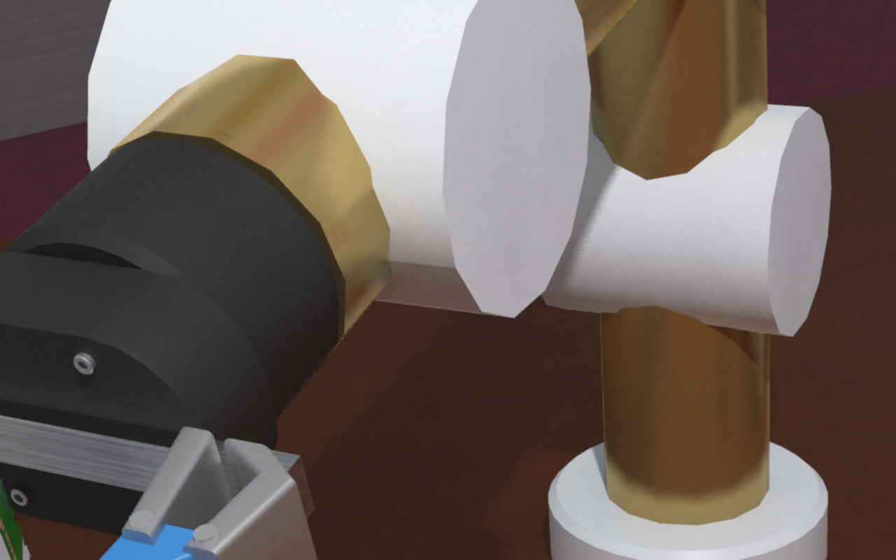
### Depth reading at the surface at x=287, y=279?
Looking through the camera, the surface at x=287, y=279 is about 42.9 cm away.

### Depth reading at the surface at x=783, y=51?
Looking through the camera, the surface at x=783, y=51 is about 425.6 cm away.

### Depth reading at the surface at x=704, y=26?
Looking through the camera, the surface at x=704, y=26 is about 73.5 cm away.

